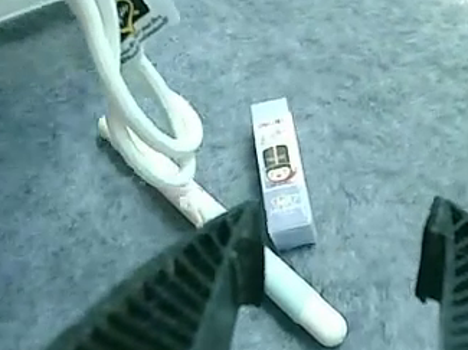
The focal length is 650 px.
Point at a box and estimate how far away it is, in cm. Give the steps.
Pixel: (282, 173)
Endpoints: (261, 178), (303, 170)
Size in pixels = √((303 − 261)² + (178 − 170)²) = 43 px
Actual size ≈ 1.7 cm
Distance from the camera = focal length × actual size / size in pixels = 650 × 1.7 / 43 = 25.7 cm
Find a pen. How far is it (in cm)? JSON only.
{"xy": [288, 294], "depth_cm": 23.0}
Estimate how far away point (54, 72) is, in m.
0.332
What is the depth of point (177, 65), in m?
0.322
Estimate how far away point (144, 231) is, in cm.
26.5
